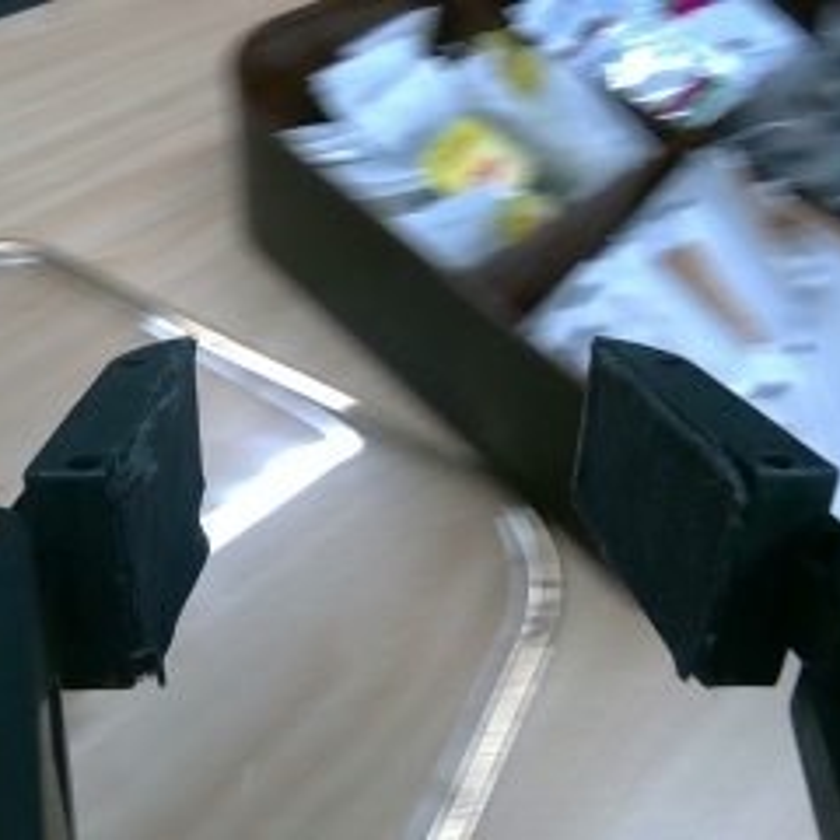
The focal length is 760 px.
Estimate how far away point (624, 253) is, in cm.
24.1
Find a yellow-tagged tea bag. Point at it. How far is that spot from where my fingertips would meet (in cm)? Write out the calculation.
Where the fingertips would meet: pixel (408, 463), depth ≈ 11.2 cm
Yellow-tagged tea bag: pixel (470, 159), depth ≈ 25.5 cm
Forward = object depth - fingertip depth = 25.5 - 11.2 = 14.3 cm
Right of the fingertips ≈ 3.5 cm
Down from the fingertips ≈ -9.4 cm
Distance = sqrt(forward^2 + right^2 + down^2) = sqrt(14.3^2 + 3.5^2 + (-9.4)^2) = 17.5 cm
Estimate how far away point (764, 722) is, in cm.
20.1
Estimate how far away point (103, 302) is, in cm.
27.3
